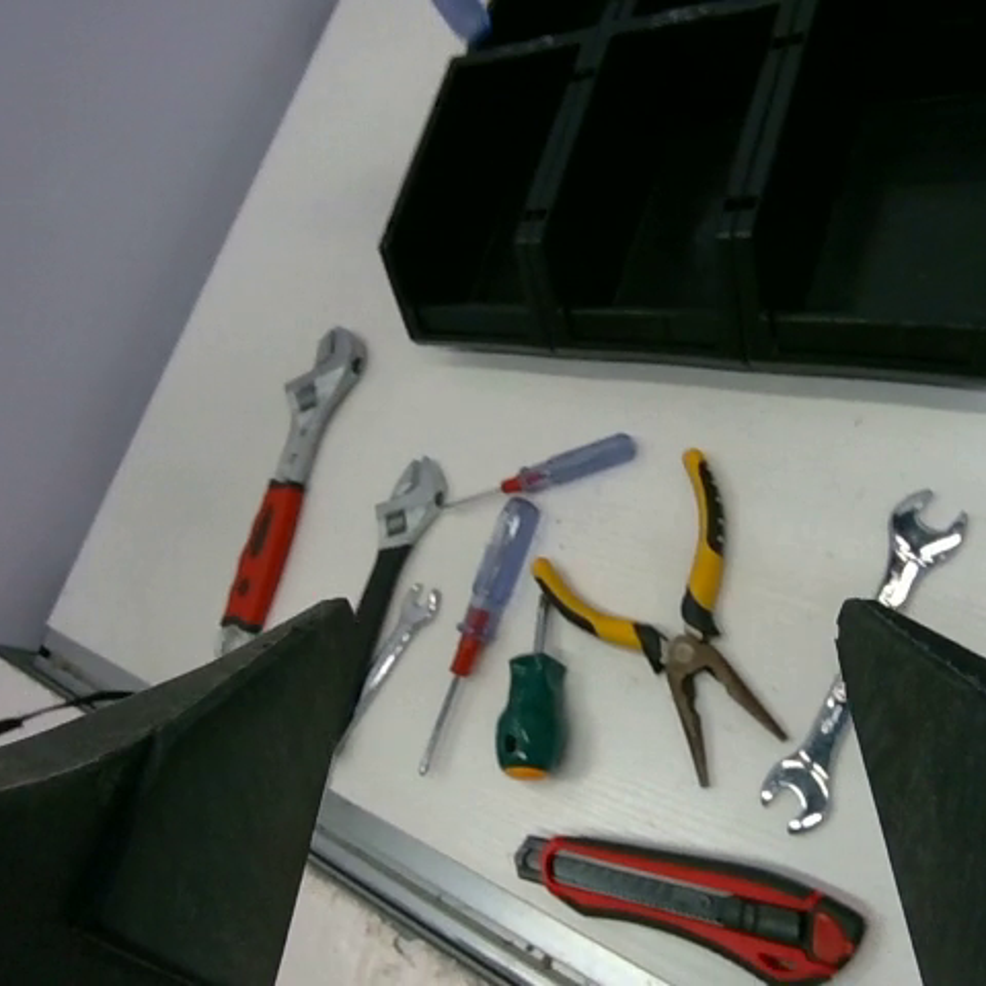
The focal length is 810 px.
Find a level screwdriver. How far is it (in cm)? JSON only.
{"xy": [516, 524], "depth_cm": 45.1}
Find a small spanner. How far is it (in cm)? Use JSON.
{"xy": [917, 545], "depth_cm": 35.1}
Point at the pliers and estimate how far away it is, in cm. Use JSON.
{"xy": [685, 656], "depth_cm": 37.9}
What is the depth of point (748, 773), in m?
0.35
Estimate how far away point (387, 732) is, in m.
0.46
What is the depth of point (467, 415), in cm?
51.8
